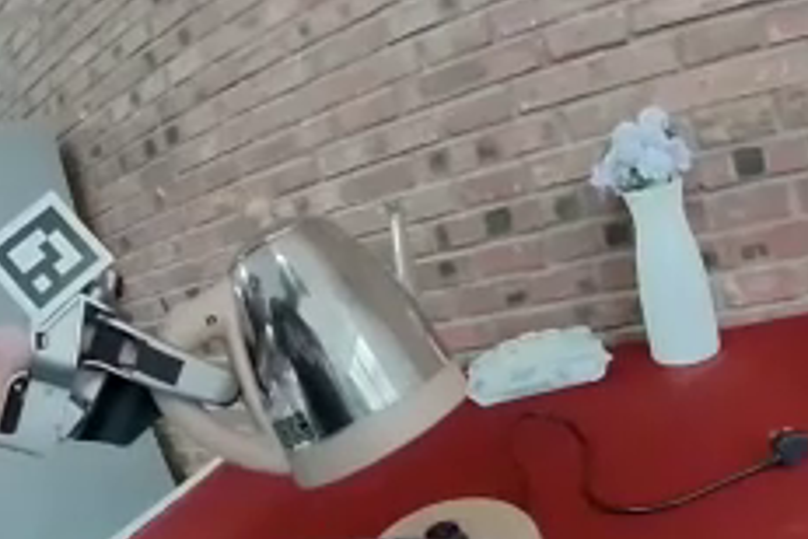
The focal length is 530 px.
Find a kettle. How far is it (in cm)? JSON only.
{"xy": [337, 362], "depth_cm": 34.9}
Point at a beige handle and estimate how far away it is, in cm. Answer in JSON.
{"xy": [197, 327], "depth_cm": 37.4}
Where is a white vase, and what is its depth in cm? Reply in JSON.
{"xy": [673, 281], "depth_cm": 63.8}
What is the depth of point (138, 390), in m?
0.352
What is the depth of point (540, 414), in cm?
64.9
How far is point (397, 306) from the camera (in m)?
0.373
